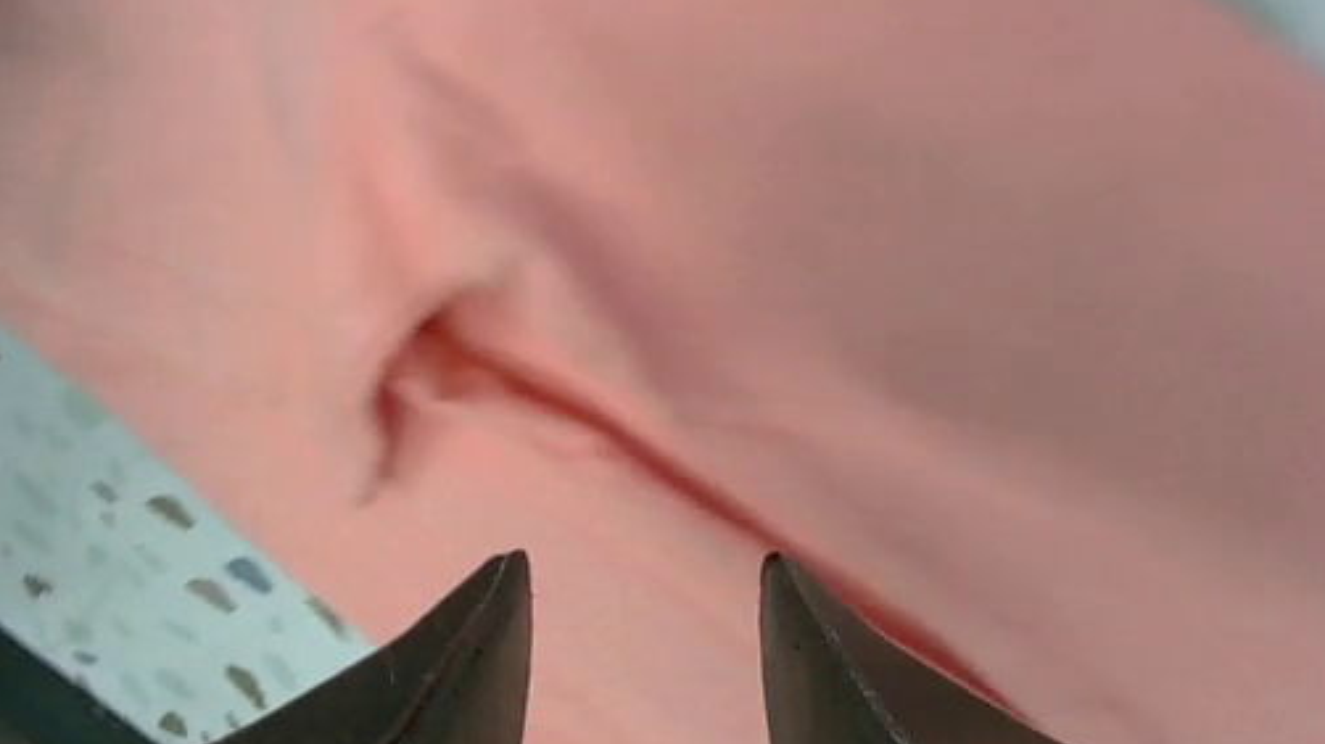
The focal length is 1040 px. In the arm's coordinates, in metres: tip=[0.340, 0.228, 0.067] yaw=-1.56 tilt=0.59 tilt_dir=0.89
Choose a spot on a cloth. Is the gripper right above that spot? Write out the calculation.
Cloth: at (645, 196)
Spot straight below the gripper: (785, 416)
Gap right in the image ≈ -0.029 m
Gap up in the image ≈ 0.037 m
Image right, in the arm's axes = (cos(yaw), sin(yaw)) = (cos(-1.56), sin(-1.56)) = (0.011, -1.000)
Image up, in the arm's axes = (-sin(yaw), cos(yaw)) = (1.000, 0.011)
Move = gap right * image right + gap up * image up = -0.029 * (0.011, -1.000) + 0.037 * (1.000, 0.011) = (0.037, 0.029) m
Target = tip + move = (0.340, 0.228) + (0.037, 0.029) = (0.377, 0.257) m
Length of the move = sqrt(0.037^2 + 0.029^2) = 0.047 m
Lined up (within 0.02 m)? 0.047 >= 0.02, so no
